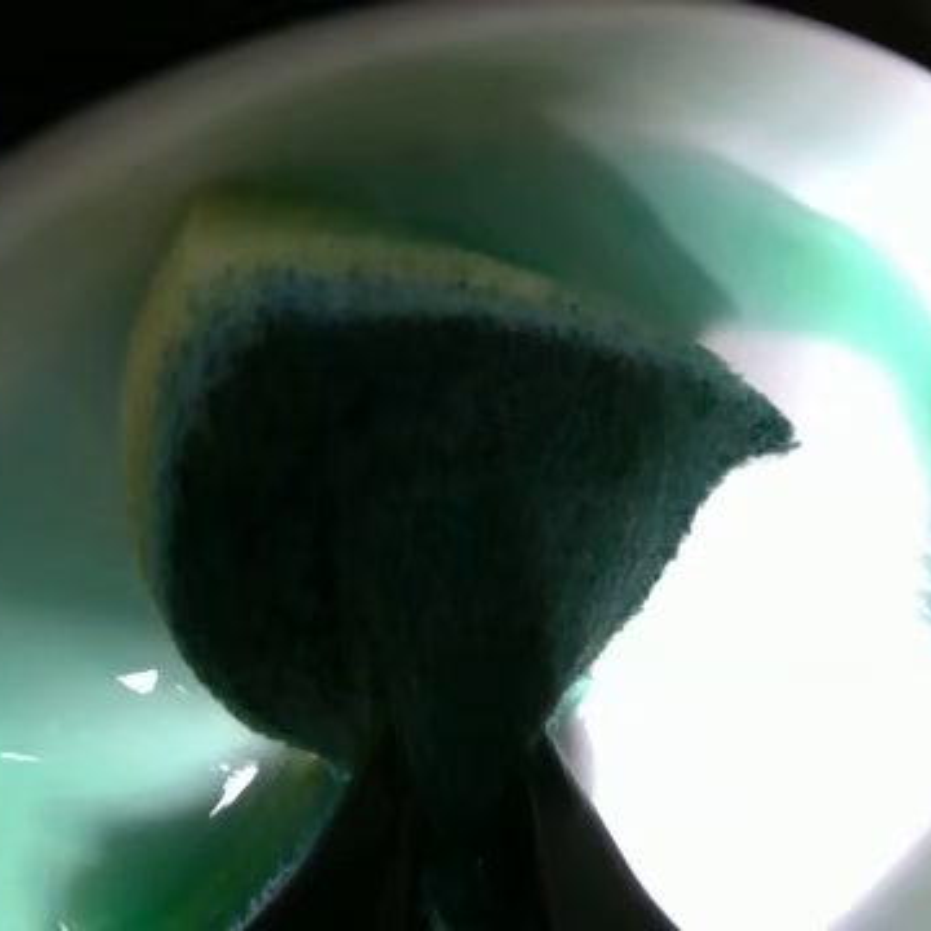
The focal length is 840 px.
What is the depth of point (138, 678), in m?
0.10
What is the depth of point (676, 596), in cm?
11.7
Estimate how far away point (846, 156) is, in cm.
9.6
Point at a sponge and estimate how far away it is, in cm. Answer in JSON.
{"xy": [433, 451], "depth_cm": 8.7}
